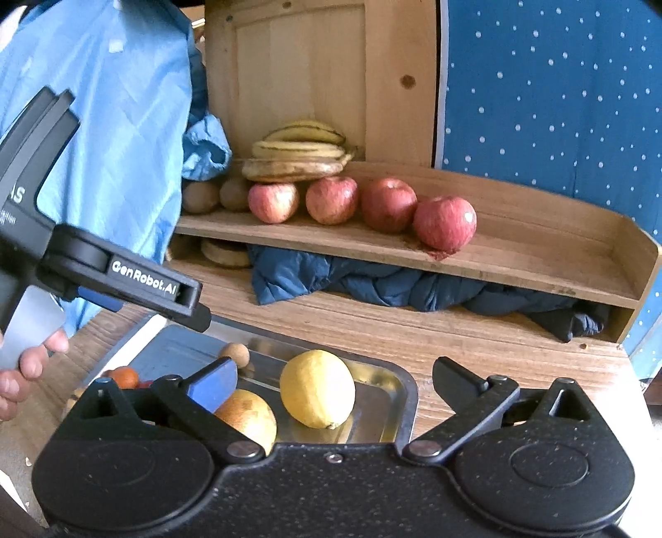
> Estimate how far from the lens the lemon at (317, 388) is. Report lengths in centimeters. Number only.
20.9
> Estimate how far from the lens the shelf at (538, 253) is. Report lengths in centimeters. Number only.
31.4
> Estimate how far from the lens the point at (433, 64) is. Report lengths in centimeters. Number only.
28.2
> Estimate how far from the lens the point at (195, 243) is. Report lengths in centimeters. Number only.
47.9
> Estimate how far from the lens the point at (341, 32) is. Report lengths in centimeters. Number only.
29.5
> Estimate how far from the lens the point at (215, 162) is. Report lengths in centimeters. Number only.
40.0
